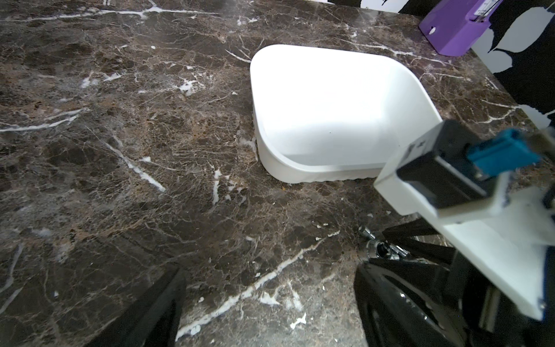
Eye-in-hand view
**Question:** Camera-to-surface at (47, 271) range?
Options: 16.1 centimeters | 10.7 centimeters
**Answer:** 16.1 centimeters

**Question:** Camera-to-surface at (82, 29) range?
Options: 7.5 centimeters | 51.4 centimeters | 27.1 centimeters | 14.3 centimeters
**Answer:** 27.1 centimeters

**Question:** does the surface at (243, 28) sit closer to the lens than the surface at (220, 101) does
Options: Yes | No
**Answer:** No

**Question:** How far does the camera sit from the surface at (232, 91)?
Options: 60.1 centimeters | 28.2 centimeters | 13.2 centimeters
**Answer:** 28.2 centimeters

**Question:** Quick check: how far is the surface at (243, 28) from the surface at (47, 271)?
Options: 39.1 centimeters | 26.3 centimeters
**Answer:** 39.1 centimeters

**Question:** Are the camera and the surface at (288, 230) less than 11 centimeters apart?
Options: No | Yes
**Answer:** No

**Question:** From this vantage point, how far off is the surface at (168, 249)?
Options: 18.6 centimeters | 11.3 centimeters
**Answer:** 18.6 centimeters

